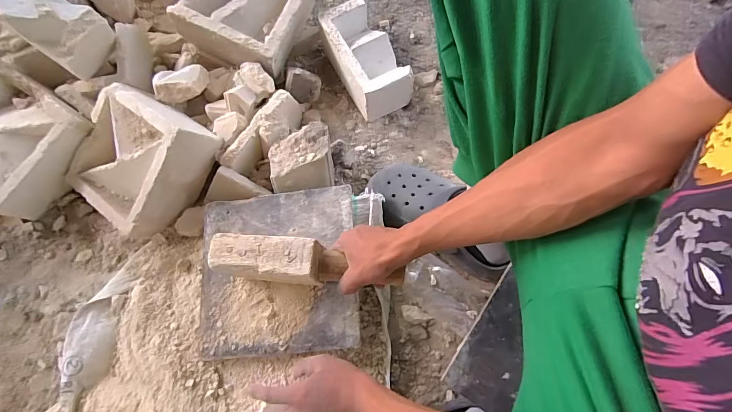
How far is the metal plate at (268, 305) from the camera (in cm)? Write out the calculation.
Opposite edges: (280, 194), (280, 354)
True size ≈ 25.0 cm
Size in the image = 354 − 194 = 160 px
Focal length ≈ 380 px
Distance from the camera = focal length × true size / size in the image = 380 × 25.0 / 160 = 59.4 cm
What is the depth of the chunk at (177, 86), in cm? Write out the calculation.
Opposite edges: (153, 91), (209, 78)
True size ≈ 10.3 cm
Size in the image = √((209 − 153)² + (91 − 78)²) = 57 px
Distance from the camera = focal length × true size / size in the image = 380 × 10.3 / 57 = 68.7 cm
